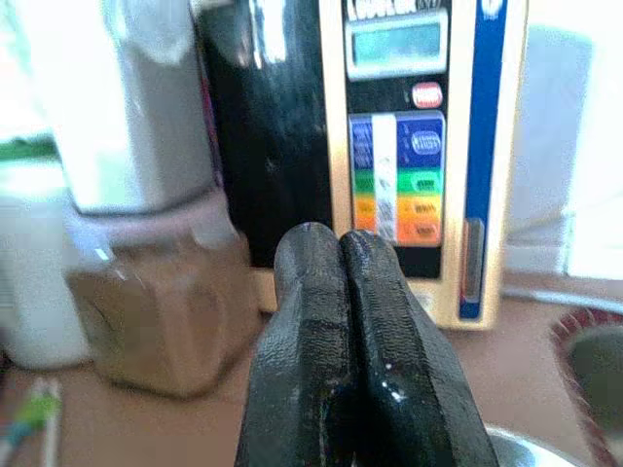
Input: Judging from the image, how far is the spot at <96, 120> from the spot at <110, 297>? I need it in mm. Number only.
Output: 125
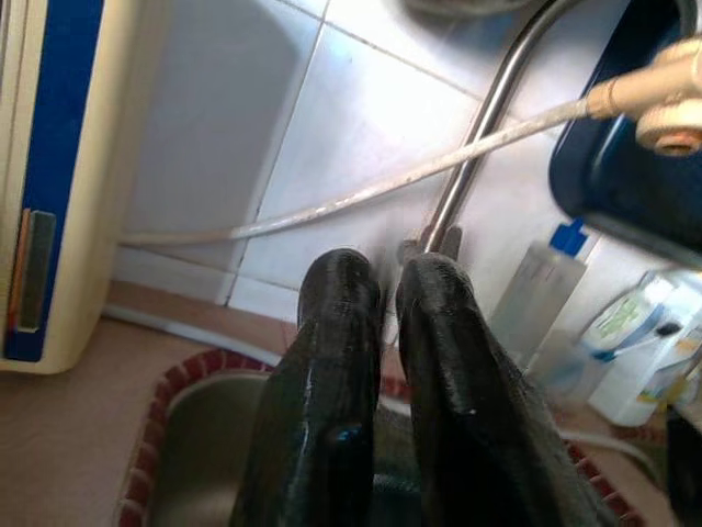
Input: Judging from the image, how far is the spot at <218, 279> from the spot at <241, 137>? I need it in mm. Number only.
Output: 137
